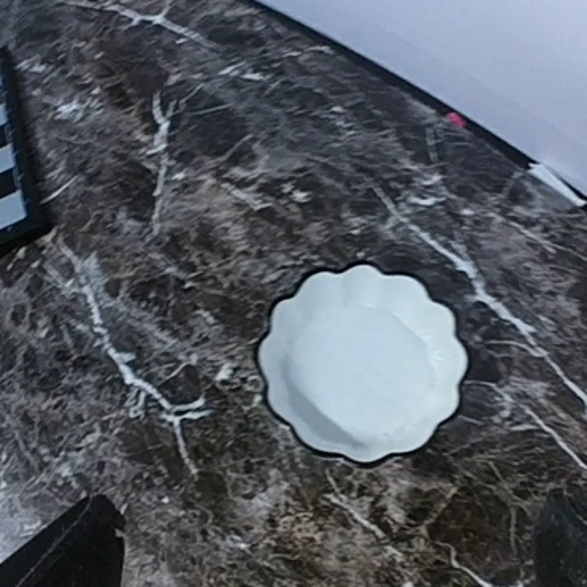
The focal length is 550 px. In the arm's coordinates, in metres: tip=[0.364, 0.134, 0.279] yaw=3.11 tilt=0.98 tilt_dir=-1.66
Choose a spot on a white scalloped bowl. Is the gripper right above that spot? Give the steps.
White scalloped bowl: pixel (364, 359)
Where the gripper would land: (294, 543)
Gap right in the picture ≈ 0.048 m
Gap up in the picture ≈ 0.129 m
Picture right, in the arm's axes = (cos(yaw), sin(yaw)) = (cos(3.11), sin(3.11)) = (-1.000, 0.032)
Picture up, in the arm's axes = (-sin(yaw), cos(yaw)) = (-0.032, -1.000)
Move = gap right · picture right + gap up · picture up = 0.048 · (-1.000, 0.032) + 0.129 · (-0.032, -1.000) = (-0.052, -0.127) m
Target = tip + move = (0.364, 0.134) + (-0.052, -0.127) = (0.312, 0.007) m
Distance to move = √((-0.052)² + (-0.127)²) = 0.137 m
Lined up (within 0.02 m)? 0.137 ≥ 0.02, so no
